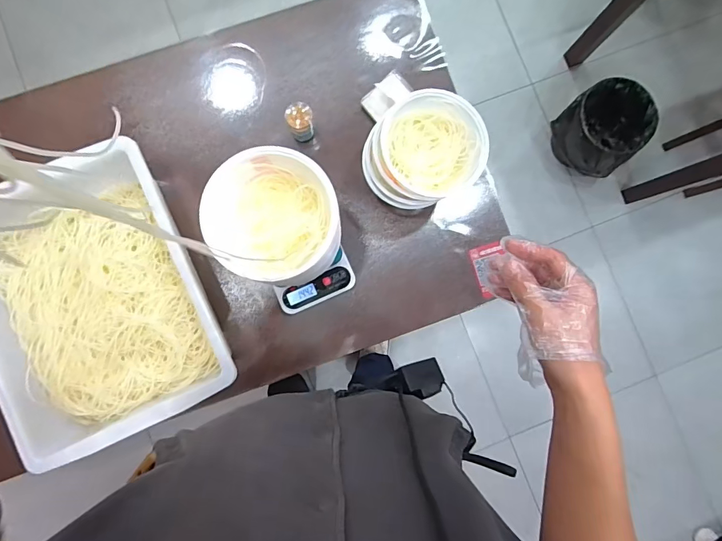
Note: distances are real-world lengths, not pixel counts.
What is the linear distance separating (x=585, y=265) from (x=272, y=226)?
1.304 metres

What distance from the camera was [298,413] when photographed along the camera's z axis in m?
0.517

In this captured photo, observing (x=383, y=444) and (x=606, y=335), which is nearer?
(x=383, y=444)

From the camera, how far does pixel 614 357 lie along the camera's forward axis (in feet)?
4.969

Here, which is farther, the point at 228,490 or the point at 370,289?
the point at 370,289

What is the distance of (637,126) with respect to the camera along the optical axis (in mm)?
1344

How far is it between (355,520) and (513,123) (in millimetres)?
1578

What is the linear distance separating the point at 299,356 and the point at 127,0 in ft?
4.864

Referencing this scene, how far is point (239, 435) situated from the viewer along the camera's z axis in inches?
18.21

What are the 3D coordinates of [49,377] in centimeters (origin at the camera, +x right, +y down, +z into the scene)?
(-51.0, 17.5, 67.5)

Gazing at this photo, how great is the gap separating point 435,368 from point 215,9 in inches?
61.55

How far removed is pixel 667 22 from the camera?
1638 mm

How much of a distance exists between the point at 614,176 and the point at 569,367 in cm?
143.6

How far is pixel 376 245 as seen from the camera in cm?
77.6

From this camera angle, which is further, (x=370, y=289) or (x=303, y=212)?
(x=370, y=289)

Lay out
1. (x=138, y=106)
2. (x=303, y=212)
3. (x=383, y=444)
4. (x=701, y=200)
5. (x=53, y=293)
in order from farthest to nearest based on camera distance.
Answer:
(x=701, y=200), (x=138, y=106), (x=53, y=293), (x=303, y=212), (x=383, y=444)

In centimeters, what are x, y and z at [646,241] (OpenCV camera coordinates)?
(104.7, -10.6, 150.5)

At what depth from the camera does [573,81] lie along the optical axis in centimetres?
151.8

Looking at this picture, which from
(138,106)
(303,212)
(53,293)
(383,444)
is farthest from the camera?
(138,106)

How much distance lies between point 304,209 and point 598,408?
40.5cm

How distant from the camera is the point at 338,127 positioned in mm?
788

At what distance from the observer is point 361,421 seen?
19.47 inches

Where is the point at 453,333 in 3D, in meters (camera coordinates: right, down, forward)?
(0.344, 0.233, 1.532)
